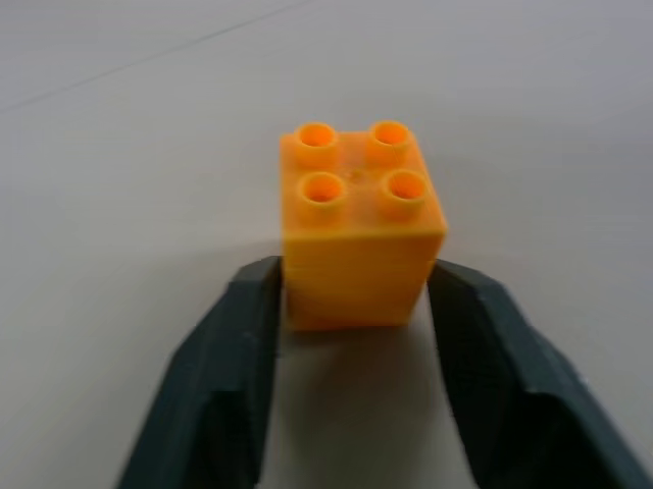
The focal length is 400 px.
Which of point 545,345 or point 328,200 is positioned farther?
point 328,200

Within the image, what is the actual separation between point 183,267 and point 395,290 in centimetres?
6.0

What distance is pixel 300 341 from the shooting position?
0.320ft

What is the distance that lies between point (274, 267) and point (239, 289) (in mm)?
16

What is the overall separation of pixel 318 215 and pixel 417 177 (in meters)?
0.022

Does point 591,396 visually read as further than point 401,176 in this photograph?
No

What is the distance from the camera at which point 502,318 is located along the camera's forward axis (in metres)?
0.070

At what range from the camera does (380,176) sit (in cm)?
9.0

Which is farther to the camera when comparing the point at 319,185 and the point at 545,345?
the point at 319,185

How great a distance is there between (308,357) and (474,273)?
0.043 m

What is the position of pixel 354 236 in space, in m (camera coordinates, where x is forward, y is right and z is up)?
(0.081, 0.006, 0.002)

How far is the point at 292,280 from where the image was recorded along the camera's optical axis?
9.1cm

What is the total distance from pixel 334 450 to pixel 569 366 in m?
0.047

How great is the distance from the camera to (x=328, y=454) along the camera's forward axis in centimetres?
8.0

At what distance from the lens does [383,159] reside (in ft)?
0.297

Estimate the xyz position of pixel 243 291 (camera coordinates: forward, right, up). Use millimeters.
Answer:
(81, -17, -9)

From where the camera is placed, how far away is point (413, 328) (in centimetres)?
9.8

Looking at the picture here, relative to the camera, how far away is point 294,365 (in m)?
0.094

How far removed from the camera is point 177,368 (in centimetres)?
6.5

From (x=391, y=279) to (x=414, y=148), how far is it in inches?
1.25

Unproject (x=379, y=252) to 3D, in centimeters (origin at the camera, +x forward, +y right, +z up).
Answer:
(8.4, 1.1, -0.1)
